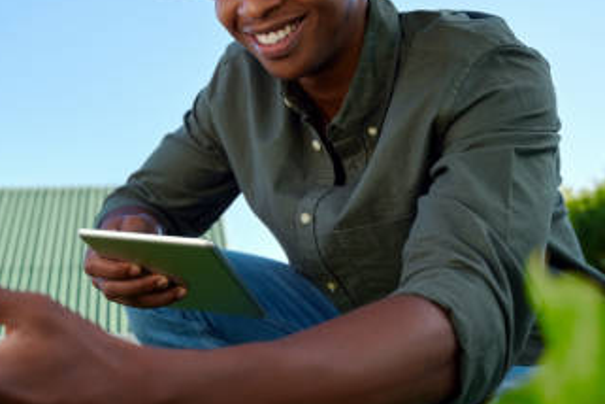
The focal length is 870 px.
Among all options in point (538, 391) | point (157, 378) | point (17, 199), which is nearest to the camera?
point (538, 391)

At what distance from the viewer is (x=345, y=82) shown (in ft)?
8.87

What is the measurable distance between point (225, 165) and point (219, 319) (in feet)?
2.04

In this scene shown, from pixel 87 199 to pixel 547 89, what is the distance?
22949mm

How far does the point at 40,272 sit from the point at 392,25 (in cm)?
1917

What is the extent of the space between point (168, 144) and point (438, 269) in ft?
6.55

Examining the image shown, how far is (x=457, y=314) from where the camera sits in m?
1.33

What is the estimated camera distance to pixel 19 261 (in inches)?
828

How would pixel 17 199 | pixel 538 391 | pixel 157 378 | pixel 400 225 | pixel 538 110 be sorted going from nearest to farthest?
pixel 538 391 < pixel 157 378 < pixel 538 110 < pixel 400 225 < pixel 17 199

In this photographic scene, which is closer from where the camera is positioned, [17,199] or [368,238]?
[368,238]

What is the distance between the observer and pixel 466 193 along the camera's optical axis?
1.74m

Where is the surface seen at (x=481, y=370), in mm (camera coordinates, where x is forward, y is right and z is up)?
(1367, 278, -262)

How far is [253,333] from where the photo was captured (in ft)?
10.1

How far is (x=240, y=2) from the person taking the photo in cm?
248

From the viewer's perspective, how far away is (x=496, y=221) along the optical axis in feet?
5.56

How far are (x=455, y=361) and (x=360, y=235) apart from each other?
1311 mm

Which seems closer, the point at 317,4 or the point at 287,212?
the point at 317,4

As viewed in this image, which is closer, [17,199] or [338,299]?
[338,299]

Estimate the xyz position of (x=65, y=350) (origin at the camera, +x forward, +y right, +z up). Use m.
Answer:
(0.77, -0.21, -0.13)

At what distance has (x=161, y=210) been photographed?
3246 mm

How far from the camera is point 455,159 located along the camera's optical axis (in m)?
1.90

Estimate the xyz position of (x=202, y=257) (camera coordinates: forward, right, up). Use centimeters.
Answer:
(209, -24, -13)

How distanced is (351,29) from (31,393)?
77.6 inches
